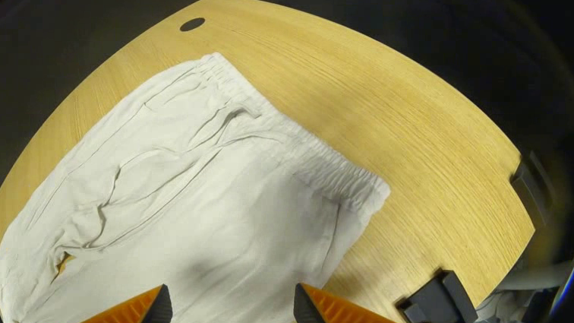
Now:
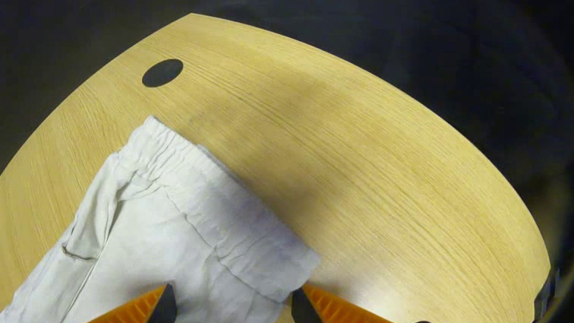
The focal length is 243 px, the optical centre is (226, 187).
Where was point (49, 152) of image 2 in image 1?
[112, 77]
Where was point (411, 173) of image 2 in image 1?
[352, 69]
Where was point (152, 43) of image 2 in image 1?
[191, 13]
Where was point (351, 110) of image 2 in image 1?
[314, 40]
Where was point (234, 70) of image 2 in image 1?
[243, 24]
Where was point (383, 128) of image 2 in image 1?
[335, 48]
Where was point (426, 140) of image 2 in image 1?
[370, 54]
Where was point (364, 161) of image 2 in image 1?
[316, 62]
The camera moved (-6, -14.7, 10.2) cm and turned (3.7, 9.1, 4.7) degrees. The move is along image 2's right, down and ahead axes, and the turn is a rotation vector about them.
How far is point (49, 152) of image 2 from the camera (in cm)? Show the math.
Same point in image 1: (112, 77)
Lens distortion: too large to triangulate
Depth by eye ≈ 27.7 cm
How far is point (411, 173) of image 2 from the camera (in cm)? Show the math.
Same point in image 1: (352, 69)
Lens distortion: too large to triangulate
Depth by eye ≈ 16.9 cm
